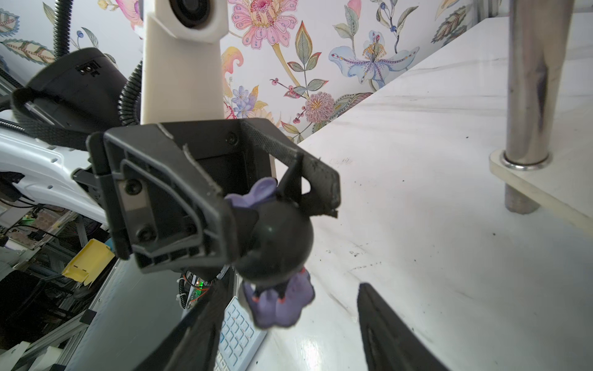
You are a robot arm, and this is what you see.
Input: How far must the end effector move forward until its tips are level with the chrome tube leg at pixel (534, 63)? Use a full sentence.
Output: Measured along the approach axis, the fingertips are short of the chrome tube leg at pixel (534, 63) by 8.7 cm.
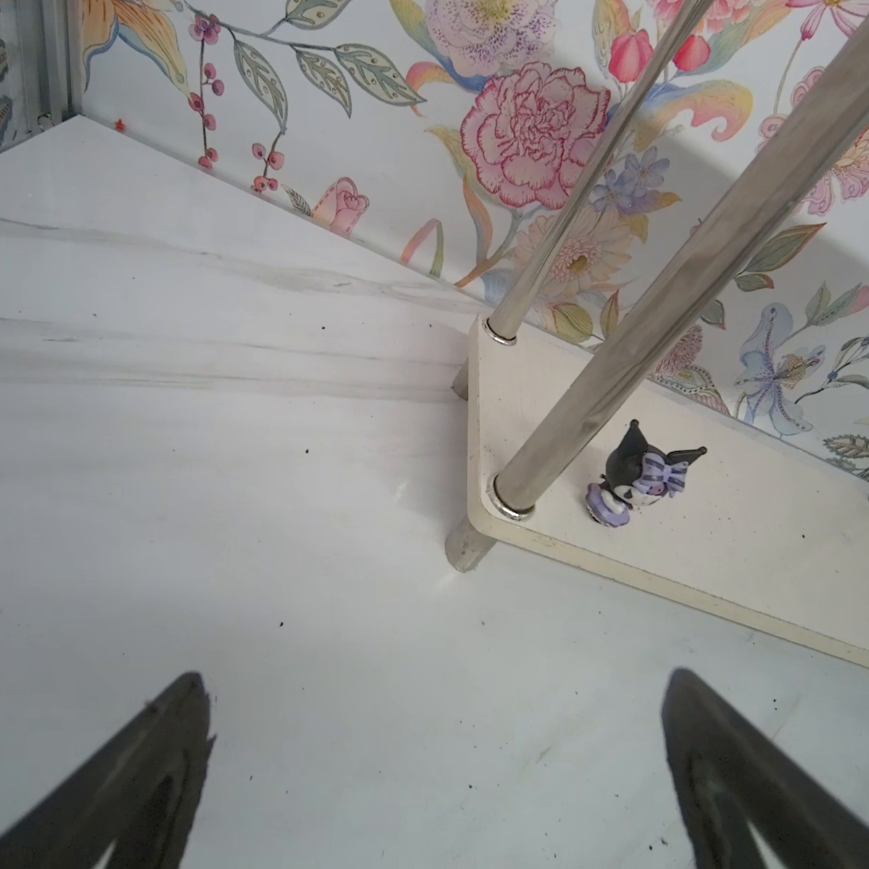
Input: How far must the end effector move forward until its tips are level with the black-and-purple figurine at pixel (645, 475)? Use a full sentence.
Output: Measured along the approach axis, the fingertips are short of the black-and-purple figurine at pixel (645, 475) by 16.0 cm.
